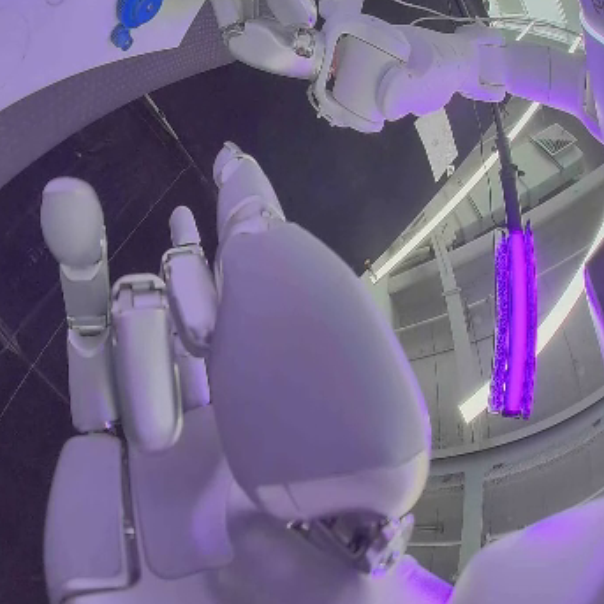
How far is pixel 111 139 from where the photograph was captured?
530mm

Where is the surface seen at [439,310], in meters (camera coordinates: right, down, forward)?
(1.718, 0.131, 2.776)

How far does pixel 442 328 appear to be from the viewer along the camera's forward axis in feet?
9.076

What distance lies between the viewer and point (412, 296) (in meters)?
3.008

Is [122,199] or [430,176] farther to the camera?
[430,176]

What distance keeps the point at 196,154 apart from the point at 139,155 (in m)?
0.270

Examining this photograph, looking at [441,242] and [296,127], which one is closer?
[296,127]

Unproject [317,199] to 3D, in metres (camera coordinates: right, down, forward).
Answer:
(0.083, -0.382, 1.083)

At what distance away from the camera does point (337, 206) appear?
1.117 metres

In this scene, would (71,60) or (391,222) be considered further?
(391,222)

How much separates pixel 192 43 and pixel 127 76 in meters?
0.157

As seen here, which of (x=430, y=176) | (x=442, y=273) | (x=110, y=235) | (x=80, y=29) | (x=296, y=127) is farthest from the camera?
(x=442, y=273)

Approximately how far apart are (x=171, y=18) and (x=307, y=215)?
0.939m

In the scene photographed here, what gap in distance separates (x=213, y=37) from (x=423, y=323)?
3099 mm

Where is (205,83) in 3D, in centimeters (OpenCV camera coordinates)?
(-37.1, -71.7, 73.9)

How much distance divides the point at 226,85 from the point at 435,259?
2.828m

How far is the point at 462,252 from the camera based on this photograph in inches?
105.60

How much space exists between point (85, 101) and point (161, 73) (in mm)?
177

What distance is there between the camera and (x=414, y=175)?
110.8 centimetres

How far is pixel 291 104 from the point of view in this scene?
0.864 metres

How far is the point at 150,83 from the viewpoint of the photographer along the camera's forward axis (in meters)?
0.279

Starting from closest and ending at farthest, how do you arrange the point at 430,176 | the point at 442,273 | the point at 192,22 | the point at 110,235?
the point at 192,22 < the point at 110,235 < the point at 430,176 < the point at 442,273

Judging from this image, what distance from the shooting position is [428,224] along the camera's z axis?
2.333 meters
